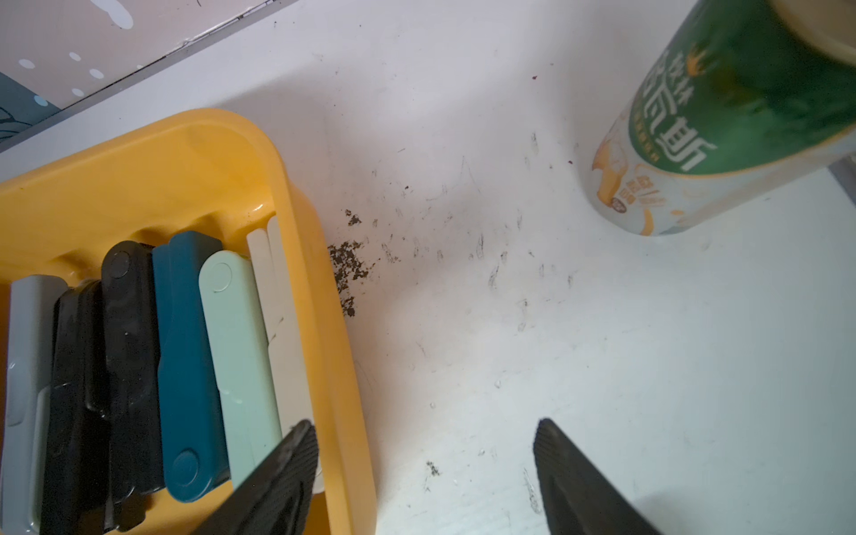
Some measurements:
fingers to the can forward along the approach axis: 35 millimetres
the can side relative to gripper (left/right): Right
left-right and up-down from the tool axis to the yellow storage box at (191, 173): 135 millimetres left; 54 millimetres up
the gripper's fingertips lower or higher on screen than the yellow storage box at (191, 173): Lower
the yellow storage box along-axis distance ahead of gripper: 110 millimetres
